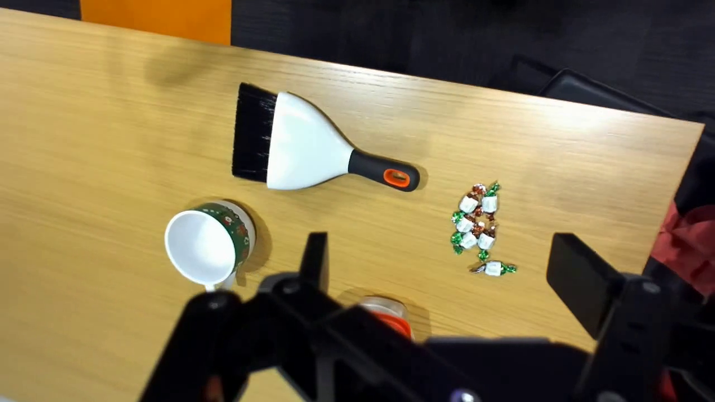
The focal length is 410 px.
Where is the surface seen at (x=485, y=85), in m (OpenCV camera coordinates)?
(0.386, -0.364, 1.269)

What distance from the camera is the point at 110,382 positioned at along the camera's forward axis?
0.89 meters

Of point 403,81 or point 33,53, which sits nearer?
point 403,81

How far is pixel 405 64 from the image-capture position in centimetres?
132.8

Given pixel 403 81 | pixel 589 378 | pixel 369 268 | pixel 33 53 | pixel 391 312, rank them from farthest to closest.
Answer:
1. pixel 33 53
2. pixel 369 268
3. pixel 391 312
4. pixel 403 81
5. pixel 589 378

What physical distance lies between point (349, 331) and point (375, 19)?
137.7cm

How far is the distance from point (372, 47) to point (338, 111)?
2.791ft

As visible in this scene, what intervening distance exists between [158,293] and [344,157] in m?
0.47

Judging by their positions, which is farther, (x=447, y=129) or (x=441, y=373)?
(x=447, y=129)

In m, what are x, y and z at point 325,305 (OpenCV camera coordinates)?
(-0.009, 0.026, 0.105)

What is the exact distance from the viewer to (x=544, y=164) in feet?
1.77

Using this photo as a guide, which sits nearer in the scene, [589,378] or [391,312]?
[589,378]

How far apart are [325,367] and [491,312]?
1.868ft

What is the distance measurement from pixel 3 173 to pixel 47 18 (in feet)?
1.08

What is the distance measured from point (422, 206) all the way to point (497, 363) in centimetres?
51.3

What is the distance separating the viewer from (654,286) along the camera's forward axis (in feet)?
0.37

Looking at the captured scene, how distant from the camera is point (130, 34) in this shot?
63.8 centimetres

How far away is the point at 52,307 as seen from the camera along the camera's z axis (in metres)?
0.87

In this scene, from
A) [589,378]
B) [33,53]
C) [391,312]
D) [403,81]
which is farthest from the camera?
[33,53]

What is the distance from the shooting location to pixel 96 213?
2.496ft

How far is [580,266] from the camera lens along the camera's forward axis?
0.448ft

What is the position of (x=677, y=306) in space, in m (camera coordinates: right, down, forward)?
(0.086, 0.028, 0.111)

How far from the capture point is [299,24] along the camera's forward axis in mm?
1400
